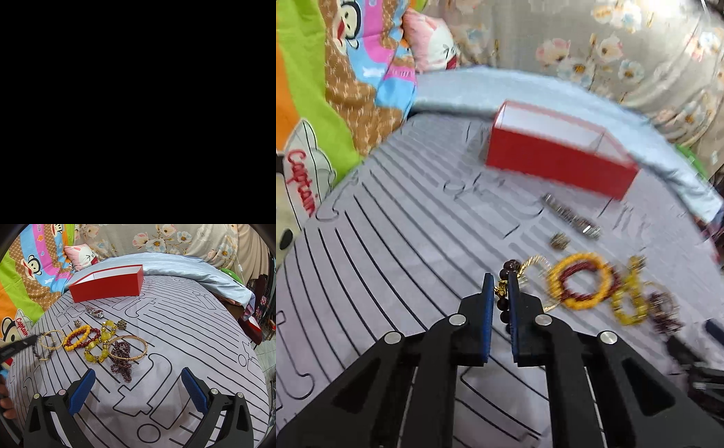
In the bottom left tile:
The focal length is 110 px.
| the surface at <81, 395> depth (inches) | 3.0 |
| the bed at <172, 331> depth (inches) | 7.1 |
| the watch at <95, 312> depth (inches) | 9.1 |
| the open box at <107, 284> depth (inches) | 10.2 |
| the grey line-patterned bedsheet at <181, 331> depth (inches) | 7.0 |
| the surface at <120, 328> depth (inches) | 7.5 |
